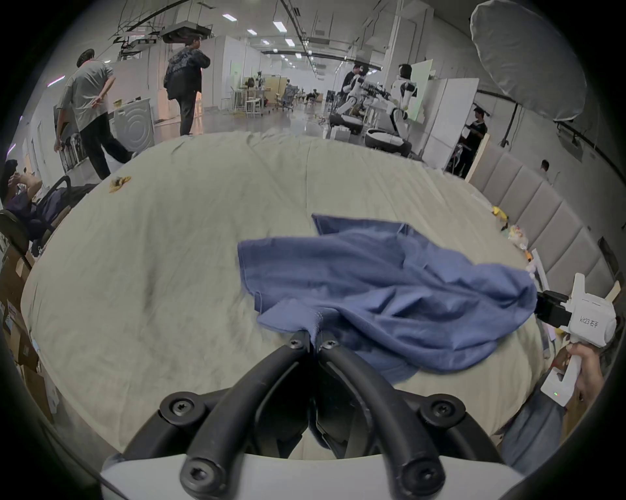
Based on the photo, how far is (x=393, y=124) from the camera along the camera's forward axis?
2262 millimetres

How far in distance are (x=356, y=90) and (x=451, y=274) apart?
3.904 meters

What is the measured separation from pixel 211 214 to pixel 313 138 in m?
0.696

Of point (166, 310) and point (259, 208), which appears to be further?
point (259, 208)

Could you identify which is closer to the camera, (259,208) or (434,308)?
(434,308)

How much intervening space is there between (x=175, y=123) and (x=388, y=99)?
18.409 feet

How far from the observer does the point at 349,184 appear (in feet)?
1.577

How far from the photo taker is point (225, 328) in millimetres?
191

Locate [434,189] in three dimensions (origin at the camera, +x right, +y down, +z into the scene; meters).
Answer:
(0.487, -0.249, 0.619)

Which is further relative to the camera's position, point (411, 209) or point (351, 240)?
point (411, 209)

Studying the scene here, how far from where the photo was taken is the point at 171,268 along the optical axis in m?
0.227

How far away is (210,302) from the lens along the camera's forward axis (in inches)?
8.18

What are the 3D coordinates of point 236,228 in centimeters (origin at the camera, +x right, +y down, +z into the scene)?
(-13.3, -4.0, 30.4)

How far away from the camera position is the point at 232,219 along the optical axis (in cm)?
31.6

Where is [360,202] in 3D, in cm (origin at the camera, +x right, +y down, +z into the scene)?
(11.3, -11.7, 42.5)

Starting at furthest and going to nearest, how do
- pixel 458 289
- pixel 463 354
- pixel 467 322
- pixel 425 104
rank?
pixel 425 104, pixel 458 289, pixel 467 322, pixel 463 354

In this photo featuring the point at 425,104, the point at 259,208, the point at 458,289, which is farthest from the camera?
the point at 425,104

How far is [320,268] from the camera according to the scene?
256 millimetres

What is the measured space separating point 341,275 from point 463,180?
49.36 inches

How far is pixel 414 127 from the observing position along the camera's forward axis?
9.786ft

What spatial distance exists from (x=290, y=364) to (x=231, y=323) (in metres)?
0.154

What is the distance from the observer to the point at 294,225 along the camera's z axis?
0.330 meters

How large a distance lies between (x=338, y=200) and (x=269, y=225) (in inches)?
7.08
